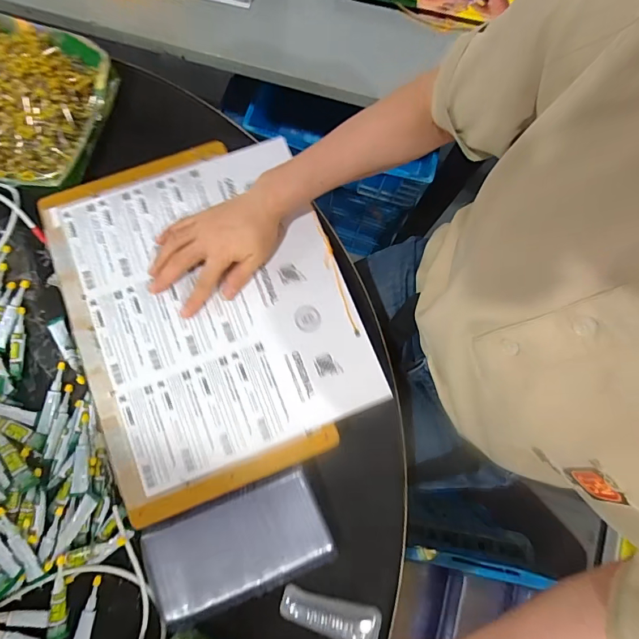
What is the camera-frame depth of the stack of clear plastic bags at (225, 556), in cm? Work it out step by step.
Opposite edges: (149, 585), (321, 512)
Physical span parallel to the image plane ≈ 20.2 cm
Apparent span = √((321 − 149)² + (585 − 512)²) = 187 px
Focal length ≈ 410 px
Distance = focal length × physical span / apparent span = 410 × 20.2 / 187 = 44.3 cm
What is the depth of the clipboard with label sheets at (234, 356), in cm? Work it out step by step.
Opposite edges: (148, 162), (263, 479)
Physical span parallel to the image plane ≈ 39.0 cm
Apparent span = √((263 − 148)² + (479 − 162)²) = 337 px
Distance = focal length × physical span / apparent span = 410 × 39.0 / 337 = 47.4 cm
